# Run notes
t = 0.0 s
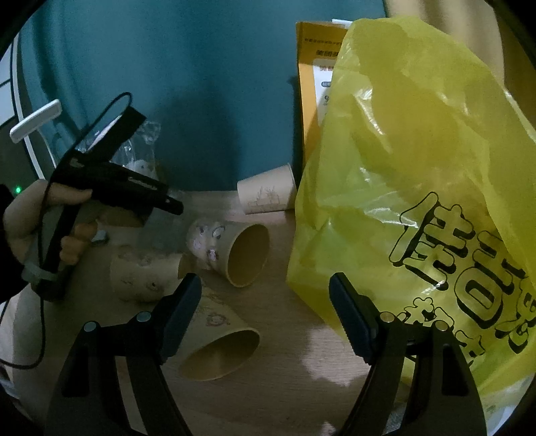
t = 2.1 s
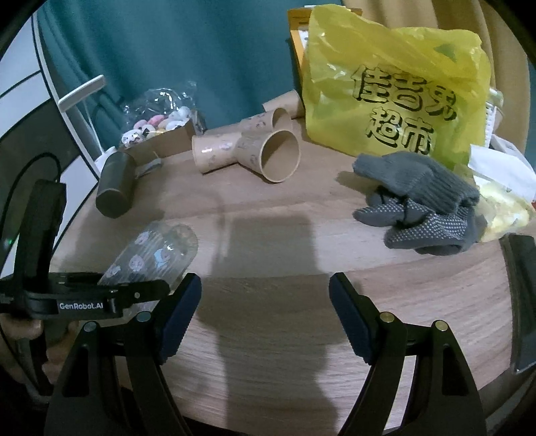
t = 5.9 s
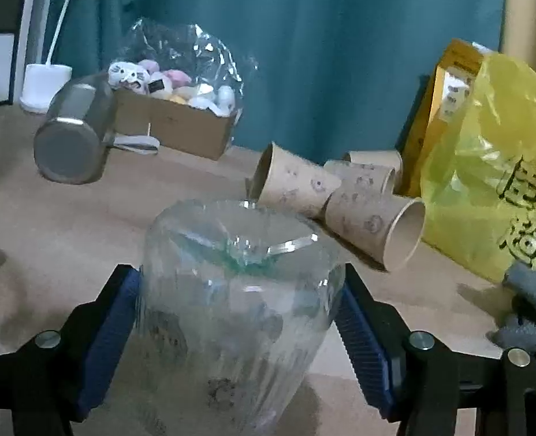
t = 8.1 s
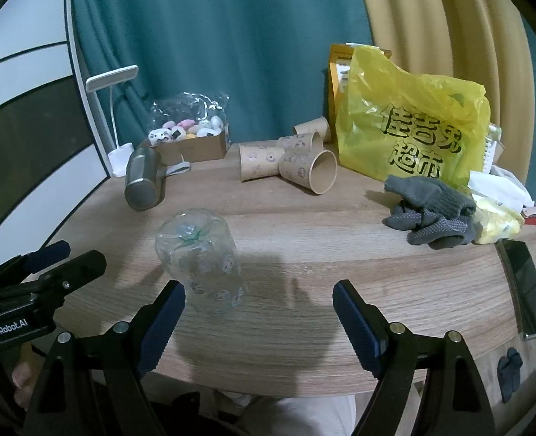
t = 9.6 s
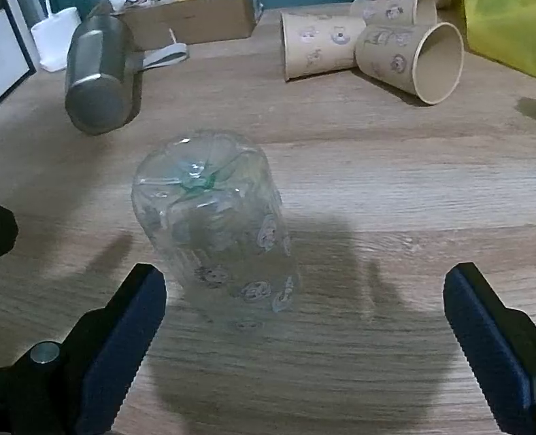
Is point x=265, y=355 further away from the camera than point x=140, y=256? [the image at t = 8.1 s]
No.

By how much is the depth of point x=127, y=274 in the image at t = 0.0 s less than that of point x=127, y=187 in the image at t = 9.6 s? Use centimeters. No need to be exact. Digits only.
16

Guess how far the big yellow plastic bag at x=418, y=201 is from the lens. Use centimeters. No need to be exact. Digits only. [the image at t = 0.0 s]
11

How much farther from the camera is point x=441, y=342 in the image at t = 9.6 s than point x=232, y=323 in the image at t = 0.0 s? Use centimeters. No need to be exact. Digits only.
6

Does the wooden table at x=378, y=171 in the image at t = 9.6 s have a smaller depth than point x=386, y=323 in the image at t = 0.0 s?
No.

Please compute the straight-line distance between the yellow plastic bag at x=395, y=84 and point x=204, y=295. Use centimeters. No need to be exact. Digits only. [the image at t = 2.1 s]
36

